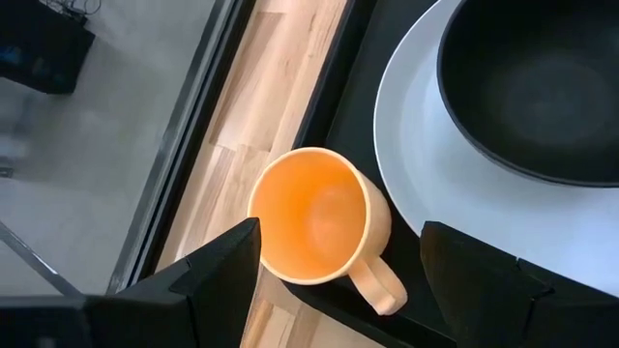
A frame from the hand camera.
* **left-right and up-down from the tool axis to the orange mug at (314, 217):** left by 1 cm and down by 7 cm
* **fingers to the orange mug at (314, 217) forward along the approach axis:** 15 cm
